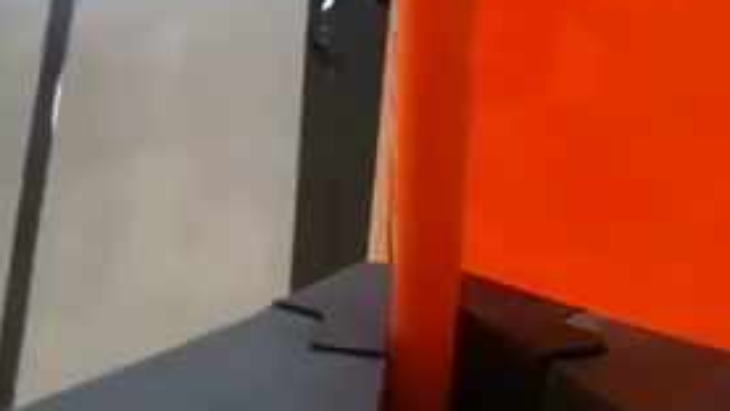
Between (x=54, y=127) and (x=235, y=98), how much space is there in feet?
1.291

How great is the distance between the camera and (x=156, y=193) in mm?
1386

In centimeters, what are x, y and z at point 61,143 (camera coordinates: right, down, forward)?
(-54.8, -11.3, 150.4)

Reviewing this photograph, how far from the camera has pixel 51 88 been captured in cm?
154.4

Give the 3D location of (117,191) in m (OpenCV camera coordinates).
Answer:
(-0.421, -0.026, 1.423)

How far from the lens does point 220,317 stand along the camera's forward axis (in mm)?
1283

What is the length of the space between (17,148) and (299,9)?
608 millimetres

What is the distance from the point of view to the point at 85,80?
151.5 centimetres

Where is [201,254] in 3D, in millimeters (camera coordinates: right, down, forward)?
(-256, 74, 1321)

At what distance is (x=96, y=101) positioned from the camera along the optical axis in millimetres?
1493

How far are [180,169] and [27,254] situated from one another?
13.33 inches

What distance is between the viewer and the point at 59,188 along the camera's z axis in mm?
1482

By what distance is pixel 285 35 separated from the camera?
52.89 inches

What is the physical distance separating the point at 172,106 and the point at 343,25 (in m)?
0.620

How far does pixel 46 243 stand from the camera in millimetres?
1464

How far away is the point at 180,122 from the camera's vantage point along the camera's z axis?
1398 mm
